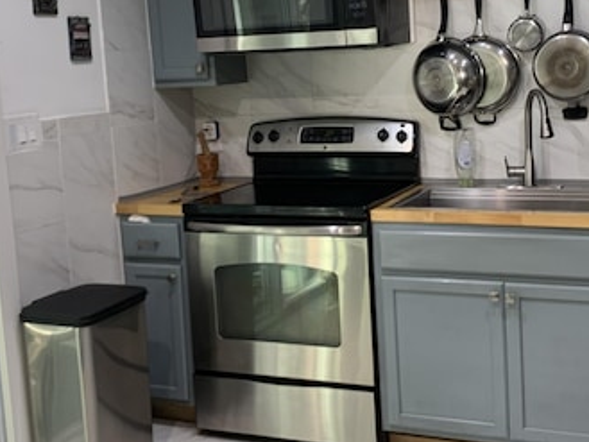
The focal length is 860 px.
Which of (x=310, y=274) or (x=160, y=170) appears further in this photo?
(x=160, y=170)

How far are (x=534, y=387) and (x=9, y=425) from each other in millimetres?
1808

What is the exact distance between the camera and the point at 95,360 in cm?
297

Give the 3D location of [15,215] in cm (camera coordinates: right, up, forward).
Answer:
(-96, 2, 302)

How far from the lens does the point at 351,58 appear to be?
11.8ft

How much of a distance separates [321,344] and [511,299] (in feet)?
2.41

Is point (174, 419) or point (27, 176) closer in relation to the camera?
point (27, 176)

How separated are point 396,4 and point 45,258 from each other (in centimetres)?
164

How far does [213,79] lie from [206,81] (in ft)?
0.12

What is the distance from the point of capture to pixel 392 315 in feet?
10.1

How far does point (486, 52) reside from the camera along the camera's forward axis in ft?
10.8

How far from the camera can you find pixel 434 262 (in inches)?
116

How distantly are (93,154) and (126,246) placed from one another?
402 millimetres

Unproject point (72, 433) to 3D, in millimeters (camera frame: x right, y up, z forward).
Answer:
(-752, -720, 3019)

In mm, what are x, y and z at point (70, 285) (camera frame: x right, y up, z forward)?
(-845, -240, 3316)

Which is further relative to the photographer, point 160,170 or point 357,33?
point 160,170

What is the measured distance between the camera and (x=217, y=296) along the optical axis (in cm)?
335

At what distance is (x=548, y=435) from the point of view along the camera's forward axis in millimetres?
2910

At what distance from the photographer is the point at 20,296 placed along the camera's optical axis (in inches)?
121

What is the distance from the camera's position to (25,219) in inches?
121

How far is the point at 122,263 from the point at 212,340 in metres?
0.51
